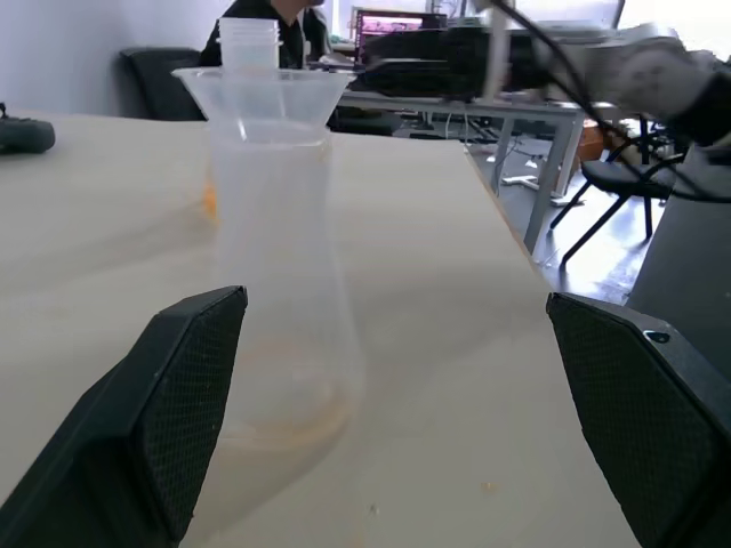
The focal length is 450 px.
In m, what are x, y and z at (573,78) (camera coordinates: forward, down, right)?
(0.318, -0.141, 0.151)

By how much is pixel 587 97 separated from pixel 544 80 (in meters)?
0.04

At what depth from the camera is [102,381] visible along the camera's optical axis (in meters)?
0.07

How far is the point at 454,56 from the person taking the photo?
31.0 cm

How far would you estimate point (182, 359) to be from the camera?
6.9cm

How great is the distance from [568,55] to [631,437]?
0.32 meters

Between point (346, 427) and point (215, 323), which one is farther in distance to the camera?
point (346, 427)

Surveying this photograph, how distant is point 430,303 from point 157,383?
25.1cm

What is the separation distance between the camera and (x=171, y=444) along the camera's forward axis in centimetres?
6.5

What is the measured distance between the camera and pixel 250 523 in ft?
0.53

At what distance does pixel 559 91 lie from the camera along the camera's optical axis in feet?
1.07

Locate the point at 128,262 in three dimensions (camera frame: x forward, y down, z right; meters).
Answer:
(0.327, -0.010, -0.172)

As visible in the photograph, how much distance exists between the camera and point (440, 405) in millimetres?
219

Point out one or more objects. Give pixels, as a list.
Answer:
- funnel (260,88)

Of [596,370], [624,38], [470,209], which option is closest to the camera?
[596,370]

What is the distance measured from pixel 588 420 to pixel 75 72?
110.1 centimetres

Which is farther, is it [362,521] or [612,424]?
[362,521]

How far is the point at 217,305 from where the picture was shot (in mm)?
88
